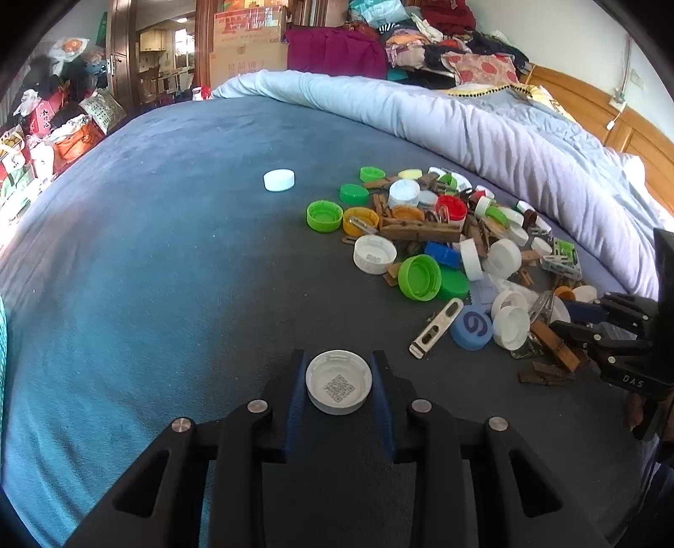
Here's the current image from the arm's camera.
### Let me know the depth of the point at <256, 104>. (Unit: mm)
Roughly 587 millimeters.

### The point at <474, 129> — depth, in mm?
It's about 344 millimeters away.

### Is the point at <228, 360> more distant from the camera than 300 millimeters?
No

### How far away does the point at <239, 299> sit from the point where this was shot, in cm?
15.5 centimeters.

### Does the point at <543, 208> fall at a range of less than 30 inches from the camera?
Yes

